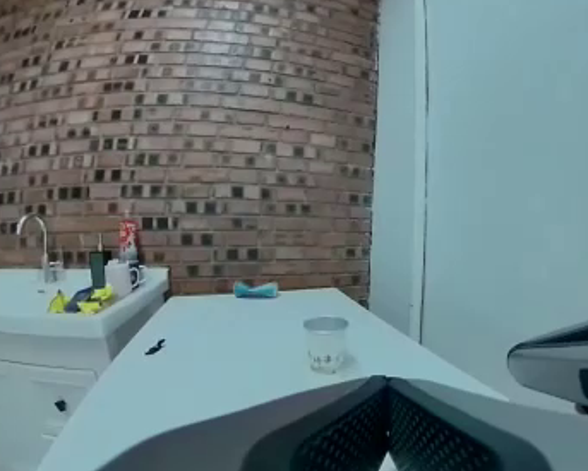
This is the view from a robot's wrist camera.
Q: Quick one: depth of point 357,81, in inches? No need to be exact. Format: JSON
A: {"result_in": 43}
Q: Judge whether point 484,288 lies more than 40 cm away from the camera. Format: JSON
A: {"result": true}
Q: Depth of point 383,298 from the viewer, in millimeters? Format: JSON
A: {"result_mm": 988}
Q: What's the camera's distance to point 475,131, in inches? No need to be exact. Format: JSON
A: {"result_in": 20}
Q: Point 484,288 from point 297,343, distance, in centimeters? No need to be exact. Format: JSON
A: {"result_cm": 45}
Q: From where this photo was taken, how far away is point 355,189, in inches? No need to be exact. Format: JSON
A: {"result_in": 43}
